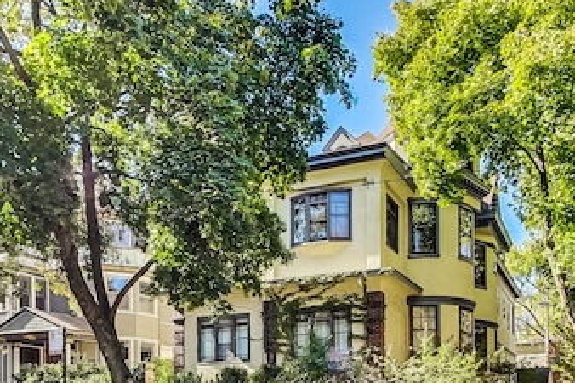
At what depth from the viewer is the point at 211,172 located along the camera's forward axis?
451 inches

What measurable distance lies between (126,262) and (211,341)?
453 inches

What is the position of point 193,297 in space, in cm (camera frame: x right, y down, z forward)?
(-190, 214, 1504)

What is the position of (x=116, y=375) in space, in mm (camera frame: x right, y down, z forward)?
(-3229, 3488, 14076)

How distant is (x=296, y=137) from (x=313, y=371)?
9182mm

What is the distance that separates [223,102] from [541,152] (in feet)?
19.6

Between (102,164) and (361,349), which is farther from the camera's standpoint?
(361,349)

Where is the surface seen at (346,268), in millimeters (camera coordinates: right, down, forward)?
(1817, 2371, 22691)

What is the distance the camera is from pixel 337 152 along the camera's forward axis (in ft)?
76.2

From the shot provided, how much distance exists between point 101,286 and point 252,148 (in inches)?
159

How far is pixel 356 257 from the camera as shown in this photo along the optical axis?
74.0ft

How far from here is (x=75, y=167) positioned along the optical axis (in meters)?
14.4

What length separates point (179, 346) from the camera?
26.4 metres

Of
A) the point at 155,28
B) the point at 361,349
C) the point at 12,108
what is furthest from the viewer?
the point at 361,349

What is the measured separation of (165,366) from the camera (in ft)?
85.5

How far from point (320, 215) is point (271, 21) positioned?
1039 centimetres

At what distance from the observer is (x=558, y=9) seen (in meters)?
11.8

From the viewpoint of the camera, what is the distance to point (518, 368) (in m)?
28.2

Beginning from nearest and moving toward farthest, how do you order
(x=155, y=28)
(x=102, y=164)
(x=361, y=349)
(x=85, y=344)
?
(x=155, y=28), (x=102, y=164), (x=361, y=349), (x=85, y=344)

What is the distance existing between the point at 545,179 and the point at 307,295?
11.4 m

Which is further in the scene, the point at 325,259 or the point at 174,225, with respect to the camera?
the point at 325,259

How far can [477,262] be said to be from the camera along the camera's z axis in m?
27.4

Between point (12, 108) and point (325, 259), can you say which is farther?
point (325, 259)
